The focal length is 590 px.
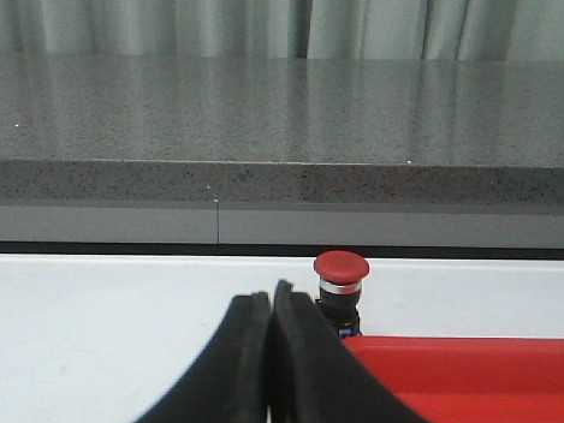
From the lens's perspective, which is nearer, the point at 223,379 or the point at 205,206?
the point at 223,379

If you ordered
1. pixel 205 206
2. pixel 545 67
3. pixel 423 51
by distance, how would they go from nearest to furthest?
pixel 205 206 → pixel 545 67 → pixel 423 51

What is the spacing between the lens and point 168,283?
524mm

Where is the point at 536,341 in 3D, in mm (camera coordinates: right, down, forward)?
(171, 87, 405)

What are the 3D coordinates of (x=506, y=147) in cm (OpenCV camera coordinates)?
(22.2, -6.4, 58.8)

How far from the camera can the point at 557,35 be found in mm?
1144

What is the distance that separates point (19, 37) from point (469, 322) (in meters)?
1.036

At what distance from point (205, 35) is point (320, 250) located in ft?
2.222

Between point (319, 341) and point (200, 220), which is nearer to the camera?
point (319, 341)

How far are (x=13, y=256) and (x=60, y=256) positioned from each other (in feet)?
0.144

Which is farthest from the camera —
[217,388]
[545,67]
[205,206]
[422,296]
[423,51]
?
[423,51]

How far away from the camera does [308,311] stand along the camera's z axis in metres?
0.112

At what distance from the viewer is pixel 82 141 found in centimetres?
58.4

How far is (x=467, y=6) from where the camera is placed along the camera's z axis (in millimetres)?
1106

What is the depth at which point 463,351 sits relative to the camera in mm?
394

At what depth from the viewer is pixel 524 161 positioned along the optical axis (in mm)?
544

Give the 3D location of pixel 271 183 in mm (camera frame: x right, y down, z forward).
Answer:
(-10, -26, 540)

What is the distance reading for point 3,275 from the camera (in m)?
0.529

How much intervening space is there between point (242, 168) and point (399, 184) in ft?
0.473

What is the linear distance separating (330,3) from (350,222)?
0.663 m

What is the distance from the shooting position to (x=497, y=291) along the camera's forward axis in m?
0.525

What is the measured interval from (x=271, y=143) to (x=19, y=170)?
23.7 centimetres

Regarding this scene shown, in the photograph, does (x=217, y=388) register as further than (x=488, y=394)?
No
